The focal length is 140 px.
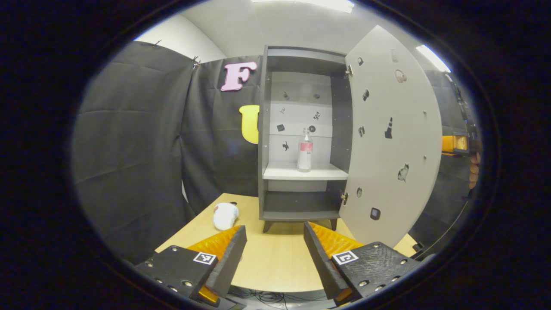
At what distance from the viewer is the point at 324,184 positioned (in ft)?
2.697

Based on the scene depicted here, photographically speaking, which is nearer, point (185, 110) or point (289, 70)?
point (289, 70)

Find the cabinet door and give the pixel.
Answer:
(392,137)

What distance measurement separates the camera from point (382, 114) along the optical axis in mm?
283

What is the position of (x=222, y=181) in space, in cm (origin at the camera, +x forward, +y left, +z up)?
(102.3, 40.9, -21.4)

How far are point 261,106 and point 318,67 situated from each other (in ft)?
1.477

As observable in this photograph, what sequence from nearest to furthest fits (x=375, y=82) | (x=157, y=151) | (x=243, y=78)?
(x=375, y=82) → (x=157, y=151) → (x=243, y=78)

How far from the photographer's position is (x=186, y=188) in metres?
1.004

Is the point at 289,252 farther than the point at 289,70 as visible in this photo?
No

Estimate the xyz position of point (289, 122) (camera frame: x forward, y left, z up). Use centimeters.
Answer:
(77.2, -8.9, 23.0)

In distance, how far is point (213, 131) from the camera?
957mm

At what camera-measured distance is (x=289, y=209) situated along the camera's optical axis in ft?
2.035

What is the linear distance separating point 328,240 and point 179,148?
1161mm

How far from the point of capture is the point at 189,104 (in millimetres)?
915

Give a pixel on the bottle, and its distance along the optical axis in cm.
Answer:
[305, 149], 57.7 cm

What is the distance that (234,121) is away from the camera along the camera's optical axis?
0.948m

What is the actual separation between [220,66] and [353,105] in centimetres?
113.4

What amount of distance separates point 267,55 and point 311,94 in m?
0.392

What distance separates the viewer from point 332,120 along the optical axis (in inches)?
28.82
